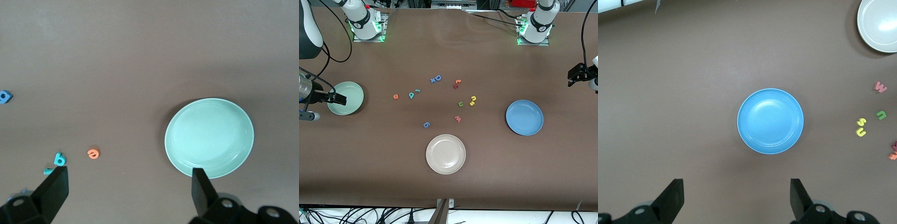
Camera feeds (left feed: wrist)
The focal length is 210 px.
hmm, the green plate @ (209,137)... left of my hand or right?
=> Right
